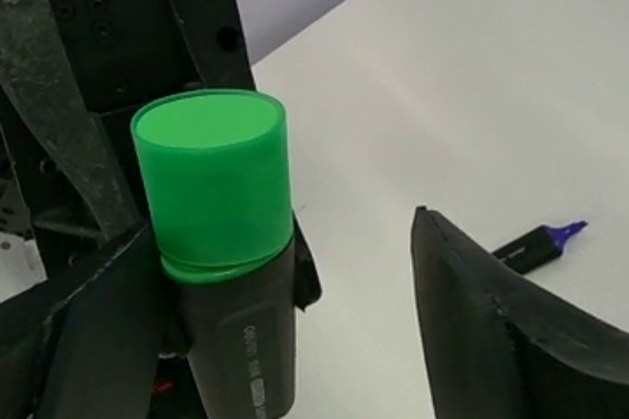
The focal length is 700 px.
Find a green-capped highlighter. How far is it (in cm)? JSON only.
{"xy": [212, 146], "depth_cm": 11.4}
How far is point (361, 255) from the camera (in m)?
0.555
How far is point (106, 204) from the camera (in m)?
0.164
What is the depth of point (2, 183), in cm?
31.9
